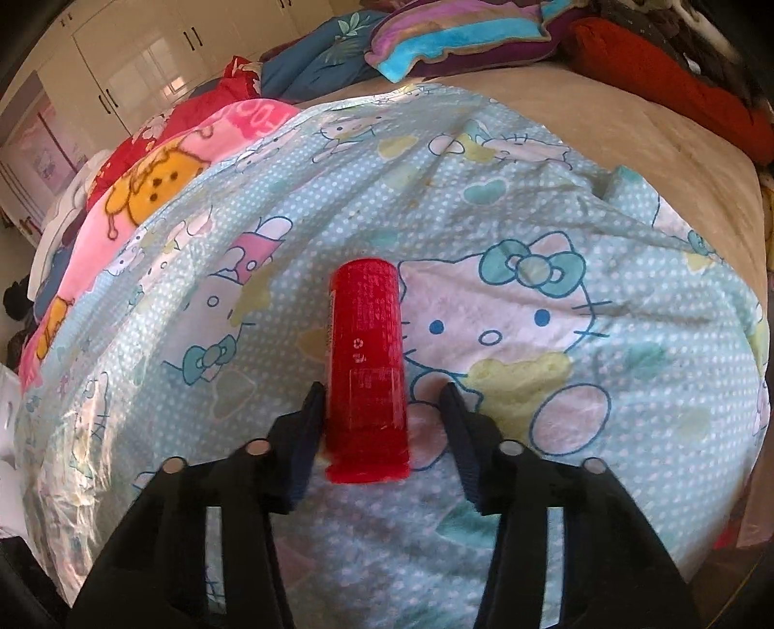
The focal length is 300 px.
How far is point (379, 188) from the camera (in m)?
0.184
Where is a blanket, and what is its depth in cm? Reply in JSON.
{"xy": [556, 338], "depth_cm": 10.4}
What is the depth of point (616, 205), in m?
0.128
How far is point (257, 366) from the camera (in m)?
0.147
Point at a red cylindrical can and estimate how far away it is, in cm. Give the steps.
Pixel: (367, 372)
Opposite edges: (329, 372), (404, 368)
Size in pixels = sqrt((404 - 329)^2 + (372 - 368)^2) = 75 px
Physical size: about 2.8 cm
Depth = focal length * physical size / size in pixels = 300 * 2.8 / 75 = 11.2 cm
